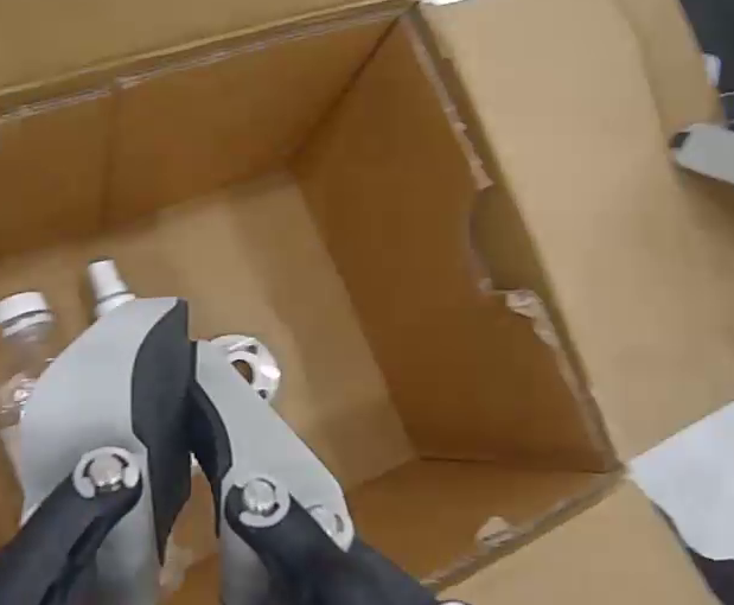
Input: What is the distance between the spray bottle located at (107, 284) and the surface at (636, 278), measured point to point in cm? Format: JSON
Output: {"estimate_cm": 27.7}
Input: Is the spray bottle located at (107, 284) at less than 20 centimetres from the camera? Format: JSON
Output: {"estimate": false}
Input: What's nearer the camera in this picture, the surface at (2, 70) or the surface at (669, 463)? Format: JSON
Output: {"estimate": "surface at (2, 70)"}
